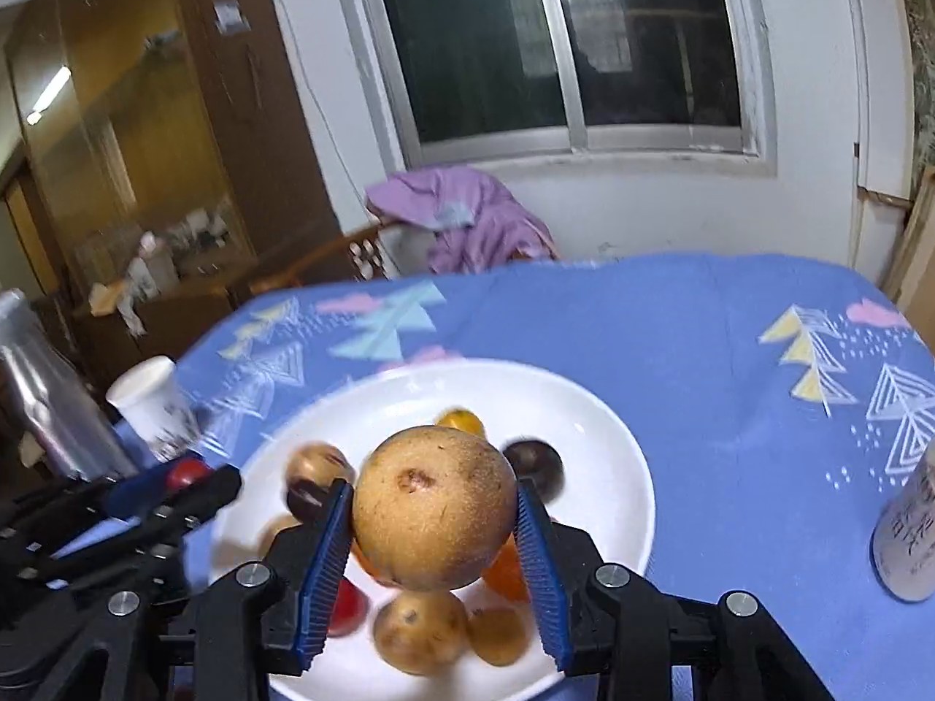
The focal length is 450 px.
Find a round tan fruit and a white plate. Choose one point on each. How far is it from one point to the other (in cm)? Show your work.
Round tan fruit: pixel (433, 510), depth ≈ 9.9 cm
White plate: pixel (519, 401), depth ≈ 31.1 cm
Offset across the image ≈ 6.1 cm
Depth offset = 31.1 − 9.9 = 21.2 cm
Straight-line distance = √(offset across the image² + depth offset²) = √(6.1² + 21.2²) = 22.1 cm
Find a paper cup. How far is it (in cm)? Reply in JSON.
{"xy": [149, 401], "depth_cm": 33.6}
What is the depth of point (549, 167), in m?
1.172
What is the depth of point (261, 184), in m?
1.114
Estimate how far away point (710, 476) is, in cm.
24.1
